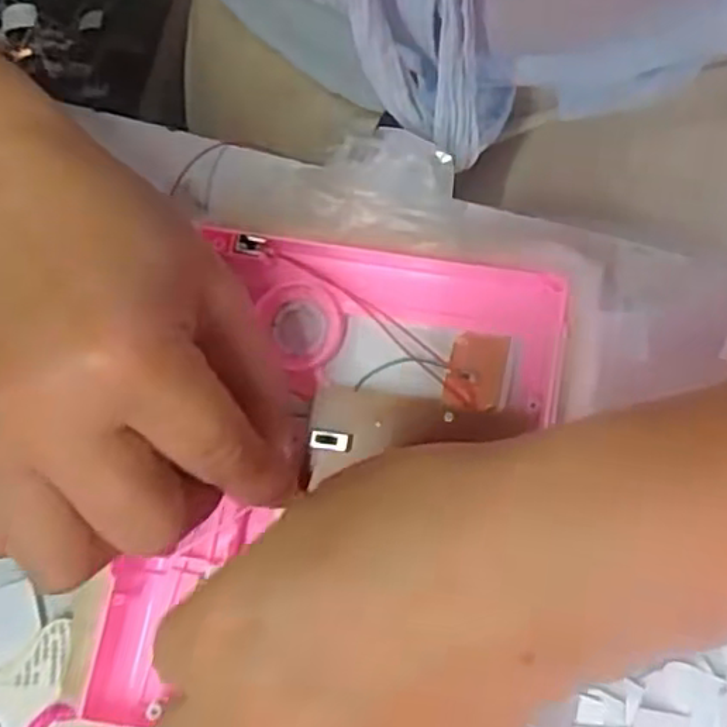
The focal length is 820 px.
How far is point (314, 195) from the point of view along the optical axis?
0.300 metres

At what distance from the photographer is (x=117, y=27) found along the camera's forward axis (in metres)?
0.687

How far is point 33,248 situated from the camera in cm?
22.2

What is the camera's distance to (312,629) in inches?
7.49

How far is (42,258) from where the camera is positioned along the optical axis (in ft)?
0.718

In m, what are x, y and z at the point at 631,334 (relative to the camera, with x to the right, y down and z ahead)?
(0.105, -0.012, 0.305)

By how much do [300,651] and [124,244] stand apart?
111mm

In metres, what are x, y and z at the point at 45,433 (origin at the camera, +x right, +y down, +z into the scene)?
(-0.074, 0.015, 0.214)

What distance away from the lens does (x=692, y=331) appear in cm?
30.3

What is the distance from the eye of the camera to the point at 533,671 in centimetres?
18.0

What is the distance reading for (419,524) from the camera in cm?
18.8

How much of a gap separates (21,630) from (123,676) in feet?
0.205

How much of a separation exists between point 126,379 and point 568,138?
25.3 cm

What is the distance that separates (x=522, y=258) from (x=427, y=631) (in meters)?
0.147

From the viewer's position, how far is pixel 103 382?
207 mm

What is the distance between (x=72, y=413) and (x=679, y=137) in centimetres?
29.2

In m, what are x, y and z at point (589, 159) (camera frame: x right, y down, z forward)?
(0.109, -0.098, 0.371)
